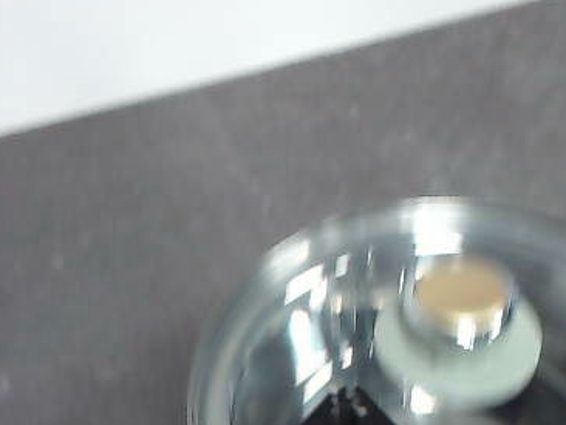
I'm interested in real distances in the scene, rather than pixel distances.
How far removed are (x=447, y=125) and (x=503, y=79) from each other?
0.346 ft

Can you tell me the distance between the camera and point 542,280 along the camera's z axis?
0.37 metres

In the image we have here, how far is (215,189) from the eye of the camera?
0.66m

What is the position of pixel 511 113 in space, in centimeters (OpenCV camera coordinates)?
(22.8, -10.0, 69.8)

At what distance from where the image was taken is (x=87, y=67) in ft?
2.45

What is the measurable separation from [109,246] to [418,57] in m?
0.41

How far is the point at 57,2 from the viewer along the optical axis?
2.303 feet

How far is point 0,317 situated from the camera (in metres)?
0.56

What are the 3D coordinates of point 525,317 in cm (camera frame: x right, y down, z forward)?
(10.1, 4.4, 28.4)

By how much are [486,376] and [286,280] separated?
0.14 metres

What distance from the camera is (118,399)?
1.615 feet

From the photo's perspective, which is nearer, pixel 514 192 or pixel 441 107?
pixel 514 192

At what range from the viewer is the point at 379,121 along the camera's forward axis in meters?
0.71

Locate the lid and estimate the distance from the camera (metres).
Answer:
(461, 362), 0.266 metres

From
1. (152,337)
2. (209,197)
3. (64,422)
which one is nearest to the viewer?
(64,422)

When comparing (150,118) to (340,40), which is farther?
(340,40)

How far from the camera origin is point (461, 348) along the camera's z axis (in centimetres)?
26.0

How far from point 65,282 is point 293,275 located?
0.907 ft
